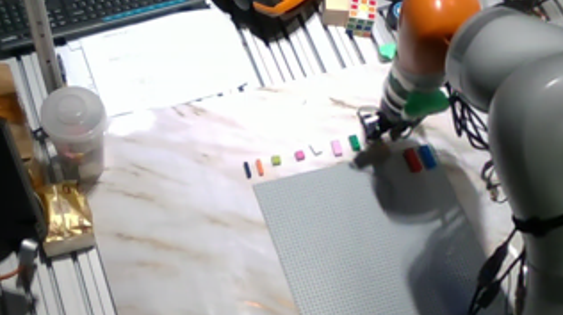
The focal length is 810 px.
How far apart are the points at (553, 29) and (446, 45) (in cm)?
21.9
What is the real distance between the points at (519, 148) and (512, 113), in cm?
3.9
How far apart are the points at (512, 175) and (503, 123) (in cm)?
6.0
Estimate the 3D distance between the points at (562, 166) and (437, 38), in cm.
39.4
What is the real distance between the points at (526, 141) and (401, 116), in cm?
58.8
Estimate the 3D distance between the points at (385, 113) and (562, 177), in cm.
62.0
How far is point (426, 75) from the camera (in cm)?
128.3
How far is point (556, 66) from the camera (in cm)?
87.4
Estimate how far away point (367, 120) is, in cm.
148.6
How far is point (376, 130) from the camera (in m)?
1.541
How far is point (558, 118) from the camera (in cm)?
85.1
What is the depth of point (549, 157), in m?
0.865
